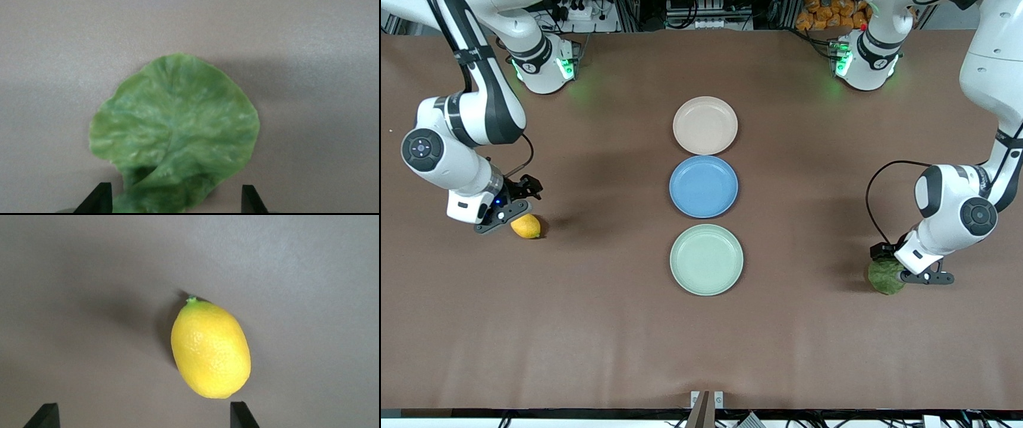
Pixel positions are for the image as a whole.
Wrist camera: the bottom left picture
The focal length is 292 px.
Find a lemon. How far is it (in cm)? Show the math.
Location: (212, 350)
Opposite edges: (171, 331), (250, 371)
Span in pixels = sqrt((250 - 171)**2 + (371 - 331)**2) = 89 px
Physical span ~ 7.3 cm
Distance from the camera = focal length * physical span / span in pixels = 292 * 7.3 / 89 = 24.0 cm
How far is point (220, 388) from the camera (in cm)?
23.2
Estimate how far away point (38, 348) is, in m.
0.290
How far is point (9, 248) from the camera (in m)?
0.271
